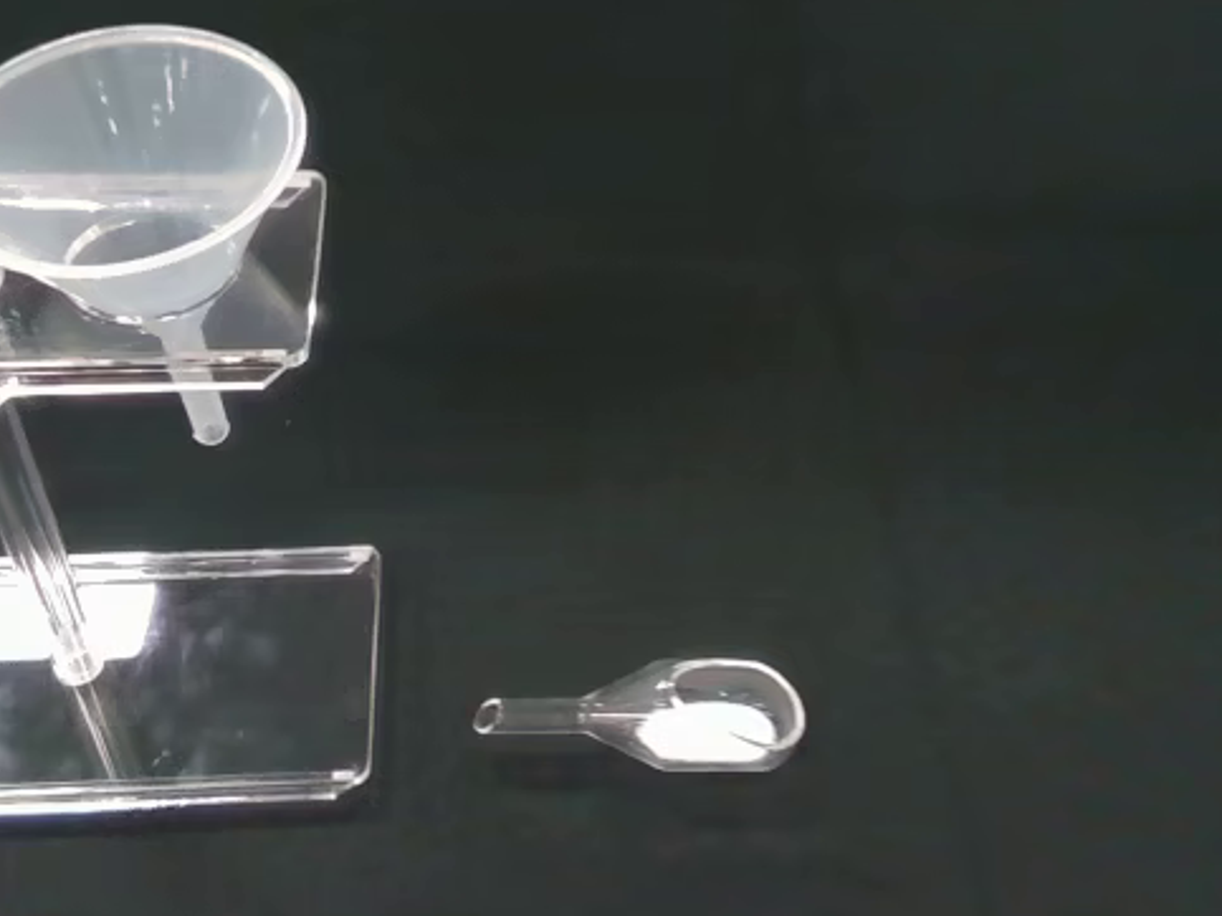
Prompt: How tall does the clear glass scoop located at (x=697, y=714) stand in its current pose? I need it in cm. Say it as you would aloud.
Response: Two centimetres

